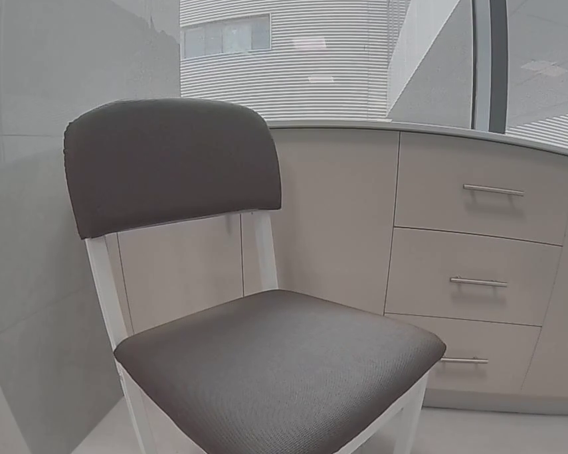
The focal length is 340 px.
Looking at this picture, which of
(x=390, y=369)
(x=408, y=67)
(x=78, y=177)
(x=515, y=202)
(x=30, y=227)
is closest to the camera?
(x=390, y=369)

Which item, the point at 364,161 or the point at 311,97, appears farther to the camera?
the point at 311,97

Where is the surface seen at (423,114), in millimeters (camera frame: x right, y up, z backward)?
(521, 448, -1292)

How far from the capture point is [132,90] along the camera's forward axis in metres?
1.085

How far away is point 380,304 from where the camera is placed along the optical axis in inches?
33.71

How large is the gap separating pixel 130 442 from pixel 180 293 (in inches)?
17.68

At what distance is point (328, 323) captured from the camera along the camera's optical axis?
50.7 cm

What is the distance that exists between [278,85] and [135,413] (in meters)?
1.265

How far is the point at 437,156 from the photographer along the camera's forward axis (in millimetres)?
777

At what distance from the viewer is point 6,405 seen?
541mm

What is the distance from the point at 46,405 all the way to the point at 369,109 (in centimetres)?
143.2

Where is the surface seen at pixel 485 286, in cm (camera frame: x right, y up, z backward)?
(51.4, -12.5, -79.6)

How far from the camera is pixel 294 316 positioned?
21.23 inches

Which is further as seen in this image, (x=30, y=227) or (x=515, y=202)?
(x=515, y=202)

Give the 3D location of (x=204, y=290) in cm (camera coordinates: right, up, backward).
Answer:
(-22.1, -17.0, -93.4)

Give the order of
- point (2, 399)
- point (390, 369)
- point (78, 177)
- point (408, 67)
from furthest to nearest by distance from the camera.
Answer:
point (408, 67) > point (2, 399) > point (78, 177) > point (390, 369)

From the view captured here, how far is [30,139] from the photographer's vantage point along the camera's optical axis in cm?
68.2

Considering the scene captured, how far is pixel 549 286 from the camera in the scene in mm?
760

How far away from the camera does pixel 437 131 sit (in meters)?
0.770

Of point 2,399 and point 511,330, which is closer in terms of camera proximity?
point 2,399

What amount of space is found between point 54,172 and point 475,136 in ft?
3.209

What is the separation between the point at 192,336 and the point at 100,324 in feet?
1.983

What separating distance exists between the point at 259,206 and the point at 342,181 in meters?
0.245
